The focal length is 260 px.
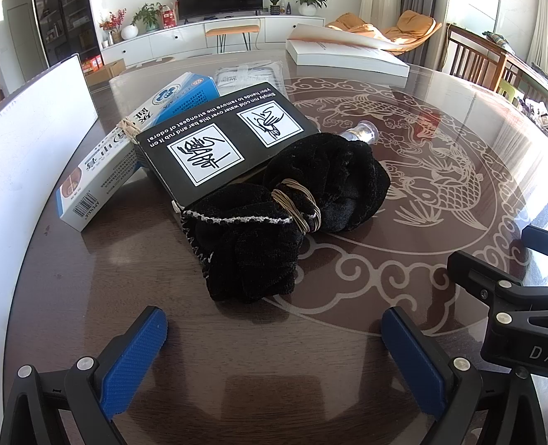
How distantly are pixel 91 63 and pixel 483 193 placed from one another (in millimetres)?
3168

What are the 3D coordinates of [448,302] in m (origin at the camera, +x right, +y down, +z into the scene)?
(0.097, 0.043, 0.112)

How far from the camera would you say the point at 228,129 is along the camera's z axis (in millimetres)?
134

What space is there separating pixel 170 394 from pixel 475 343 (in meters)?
0.158

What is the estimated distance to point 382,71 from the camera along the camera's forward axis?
0.351 meters

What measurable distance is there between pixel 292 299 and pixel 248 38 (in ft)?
8.896

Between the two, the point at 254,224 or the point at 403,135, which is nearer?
the point at 254,224

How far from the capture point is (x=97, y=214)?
0.152 meters

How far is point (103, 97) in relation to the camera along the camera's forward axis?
1.035 feet

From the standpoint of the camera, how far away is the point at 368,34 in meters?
1.344

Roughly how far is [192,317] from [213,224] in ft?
0.154

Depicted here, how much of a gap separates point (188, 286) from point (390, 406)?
11.4 cm

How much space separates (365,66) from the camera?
1.137ft

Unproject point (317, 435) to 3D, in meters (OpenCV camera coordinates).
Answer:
(0.018, 0.087, 0.077)

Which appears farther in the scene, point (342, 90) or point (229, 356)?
point (342, 90)

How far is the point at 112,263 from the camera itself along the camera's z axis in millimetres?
128

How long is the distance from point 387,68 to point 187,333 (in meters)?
0.461

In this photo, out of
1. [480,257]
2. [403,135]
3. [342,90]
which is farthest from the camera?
[342,90]

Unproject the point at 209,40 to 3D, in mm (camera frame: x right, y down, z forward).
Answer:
(-646, -1877, 2070)

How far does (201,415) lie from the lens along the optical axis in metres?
0.082

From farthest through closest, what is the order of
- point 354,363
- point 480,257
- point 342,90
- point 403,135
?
point 342,90, point 403,135, point 480,257, point 354,363

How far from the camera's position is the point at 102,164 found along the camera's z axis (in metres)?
0.134

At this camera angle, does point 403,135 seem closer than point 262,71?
Yes
